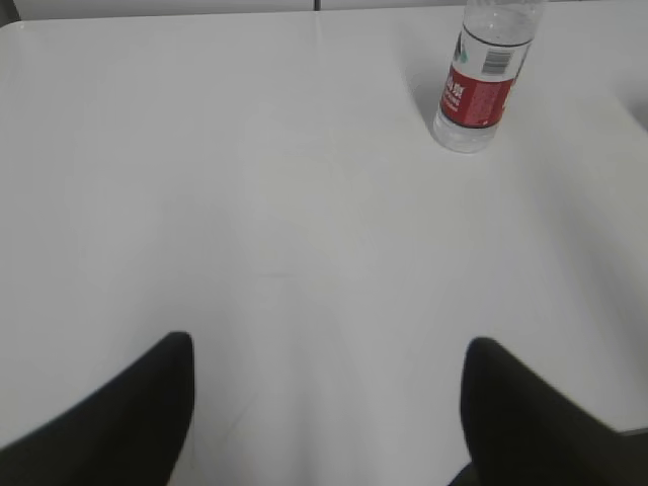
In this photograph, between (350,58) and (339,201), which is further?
(350,58)

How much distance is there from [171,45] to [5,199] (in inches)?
10.84

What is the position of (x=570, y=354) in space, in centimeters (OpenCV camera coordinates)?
(17.9, 9.3, 36.5)

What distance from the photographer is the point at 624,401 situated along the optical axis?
1.129 feet

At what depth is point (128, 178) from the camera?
468 mm

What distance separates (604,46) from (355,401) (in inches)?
22.08

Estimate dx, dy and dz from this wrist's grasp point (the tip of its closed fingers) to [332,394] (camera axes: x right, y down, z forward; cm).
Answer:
(0.4, 8.4, 22.2)

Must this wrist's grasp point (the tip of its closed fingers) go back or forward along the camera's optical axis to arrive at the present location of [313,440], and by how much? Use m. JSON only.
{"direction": "forward", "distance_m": 0.203}

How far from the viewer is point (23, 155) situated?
1.590 feet

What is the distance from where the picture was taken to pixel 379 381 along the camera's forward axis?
1.148 ft

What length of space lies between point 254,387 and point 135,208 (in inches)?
7.94

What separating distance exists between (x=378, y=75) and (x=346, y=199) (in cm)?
20.1

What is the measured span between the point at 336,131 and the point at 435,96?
0.420 ft

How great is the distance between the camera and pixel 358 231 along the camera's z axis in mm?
434

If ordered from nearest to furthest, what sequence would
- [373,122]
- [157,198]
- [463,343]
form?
[463,343]
[157,198]
[373,122]

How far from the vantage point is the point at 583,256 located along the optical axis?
1.383ft

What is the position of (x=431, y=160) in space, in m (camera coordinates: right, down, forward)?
(0.107, -0.065, 0.493)

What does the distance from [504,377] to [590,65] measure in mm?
622

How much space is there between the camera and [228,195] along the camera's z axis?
0.457m

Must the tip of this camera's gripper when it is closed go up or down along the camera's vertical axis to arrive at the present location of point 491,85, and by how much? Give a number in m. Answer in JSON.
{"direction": "up", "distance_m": 0.153}

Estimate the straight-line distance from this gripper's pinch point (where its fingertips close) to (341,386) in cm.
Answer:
24.0

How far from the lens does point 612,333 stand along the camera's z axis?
0.377m

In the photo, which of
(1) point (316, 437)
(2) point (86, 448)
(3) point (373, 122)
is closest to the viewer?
(2) point (86, 448)

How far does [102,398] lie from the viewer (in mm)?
87

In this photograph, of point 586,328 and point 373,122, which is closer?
point 586,328

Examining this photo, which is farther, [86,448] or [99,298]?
[99,298]

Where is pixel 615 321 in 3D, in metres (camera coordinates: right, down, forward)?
(0.222, 0.072, 0.383)
